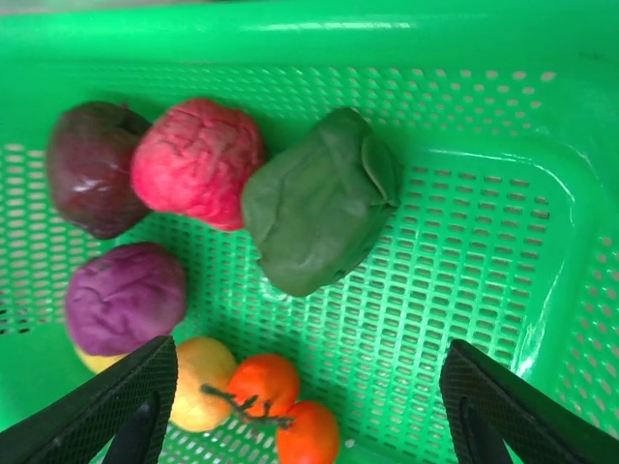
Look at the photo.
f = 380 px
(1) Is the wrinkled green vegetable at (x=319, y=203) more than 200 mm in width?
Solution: no
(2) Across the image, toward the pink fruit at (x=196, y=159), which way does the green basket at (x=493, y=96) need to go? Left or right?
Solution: left
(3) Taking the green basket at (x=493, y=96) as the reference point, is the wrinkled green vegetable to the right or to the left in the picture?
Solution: left
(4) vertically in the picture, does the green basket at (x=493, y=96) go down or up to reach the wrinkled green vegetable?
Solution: down
